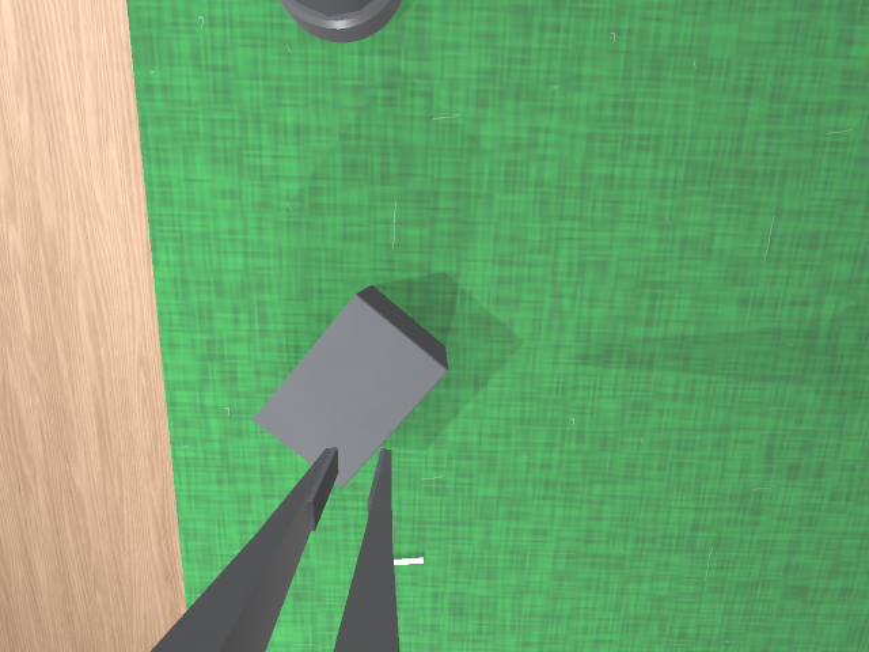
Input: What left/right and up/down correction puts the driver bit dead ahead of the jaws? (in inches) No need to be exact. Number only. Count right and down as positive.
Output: (0, 7)
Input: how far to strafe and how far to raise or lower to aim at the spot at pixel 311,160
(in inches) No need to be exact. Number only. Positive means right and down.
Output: (-2, -6)
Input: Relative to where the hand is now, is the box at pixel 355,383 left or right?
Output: left
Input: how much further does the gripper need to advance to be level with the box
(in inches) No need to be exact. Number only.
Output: 3
